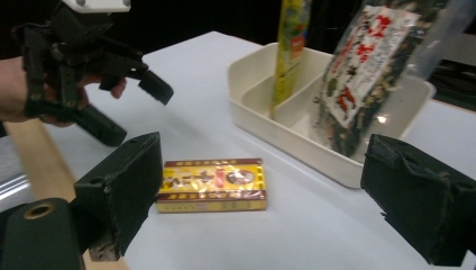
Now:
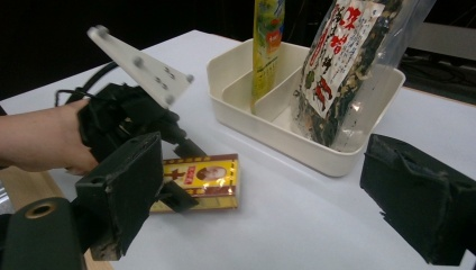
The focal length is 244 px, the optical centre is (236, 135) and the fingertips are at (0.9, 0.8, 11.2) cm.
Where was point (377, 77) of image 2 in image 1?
[407, 88]
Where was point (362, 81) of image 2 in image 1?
[389, 92]
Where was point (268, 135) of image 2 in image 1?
[286, 141]
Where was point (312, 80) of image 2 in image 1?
[334, 88]
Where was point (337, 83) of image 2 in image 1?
[362, 93]
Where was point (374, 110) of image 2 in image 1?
[400, 123]
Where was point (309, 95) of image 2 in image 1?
[330, 103]
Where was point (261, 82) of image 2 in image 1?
[282, 88]
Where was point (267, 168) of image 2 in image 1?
[283, 174]
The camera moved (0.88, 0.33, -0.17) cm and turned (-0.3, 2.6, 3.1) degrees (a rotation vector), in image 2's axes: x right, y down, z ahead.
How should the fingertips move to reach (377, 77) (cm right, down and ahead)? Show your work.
In image 1: (407, 88)
Lens distortion: small
With the camera's turn undone = (407, 88) rotated by (0.3, -2.6, -3.1) degrees = (388, 79)
Parallax in x = 388 − 377 = 11 px
Pixels from centre = 388 − 236 = 152 px
Depth = (focal length × move right − pixels from centre × move ahead) ÷ parallax = (244 × 0.88 − 152 × (-0.17)) ÷ 11 = (214.72 − (-25.84)) ÷ 11 = 240.56 ÷ 11 = 21.9 cm
Right of the camera = (x − centre x) × depth ÷ focal length = (377 − 236) × 21.9 ÷ 244 = 12.7 cm
Down from the camera = (y − centre y) × depth ÷ focal length = (77 − 135) × 21.9 ÷ 244 = -5.2 cm
From the fingertips = (right, down, depth) − fingertips = (12.7, -5.2, 21.9) − (0.9, 0.8, 11.2) = (11.8, -6.0, 10.7) cm
Would the fingertips close on that exact spot? no
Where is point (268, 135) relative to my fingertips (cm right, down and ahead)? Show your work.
In image 1: (286, 141)
Lens distortion: small
With the camera's turn undone = (286, 141) rotated by (0.3, -2.6, -3.1) degrees = (275, 137)
Parallax in x = 275 − 268 = 7 px, too small to triangulate
Depth ≈ 31.7 cm
Right of the camera = (x − centre x) × depth ÷ focal length = (268 − 236) × 31.7 ÷ 244 = 4.2 cm
Down from the camera = (y − centre y) × depth ÷ focal length = (135 − 135) × 31.7 ÷ 244 = 0.0 cm
From the fingertips = (right, down, depth) − fingertips = (4.2, 0.0, 31.7) − (0.9, 0.8, 11.2) = (3.3, -0.8, 20.5) cm
Would the fingertips close on that exact spot? no
